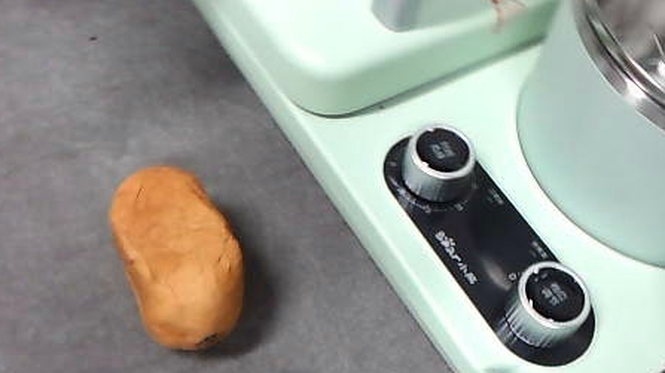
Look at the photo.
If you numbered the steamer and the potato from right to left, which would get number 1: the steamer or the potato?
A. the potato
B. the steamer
B
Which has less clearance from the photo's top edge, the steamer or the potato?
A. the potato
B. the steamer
B
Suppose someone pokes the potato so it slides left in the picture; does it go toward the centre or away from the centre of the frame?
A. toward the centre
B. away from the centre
B
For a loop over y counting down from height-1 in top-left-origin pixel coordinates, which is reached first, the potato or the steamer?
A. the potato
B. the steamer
A
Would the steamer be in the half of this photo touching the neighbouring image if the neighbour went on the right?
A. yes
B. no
A
